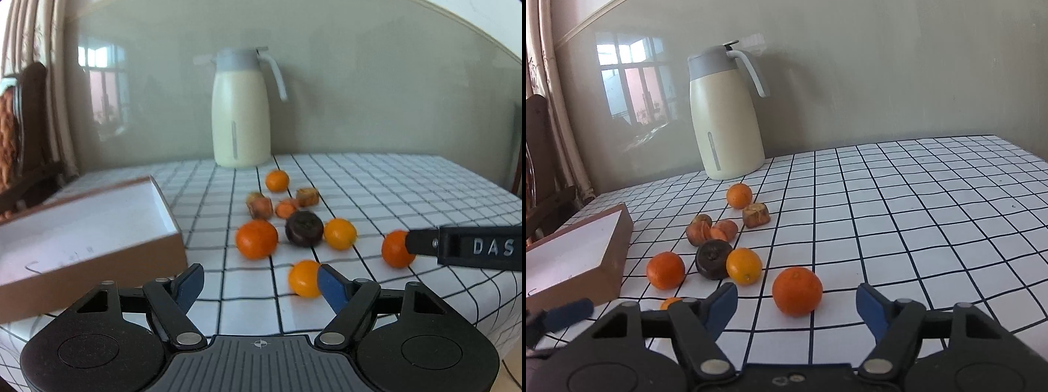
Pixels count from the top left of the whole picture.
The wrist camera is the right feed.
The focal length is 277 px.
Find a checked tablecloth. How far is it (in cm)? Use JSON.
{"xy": [934, 212], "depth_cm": 30.6}
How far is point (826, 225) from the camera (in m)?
0.329
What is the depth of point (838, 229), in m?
0.316
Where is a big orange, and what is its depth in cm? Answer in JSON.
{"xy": [797, 290], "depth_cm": 20.1}
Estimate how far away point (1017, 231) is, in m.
0.235
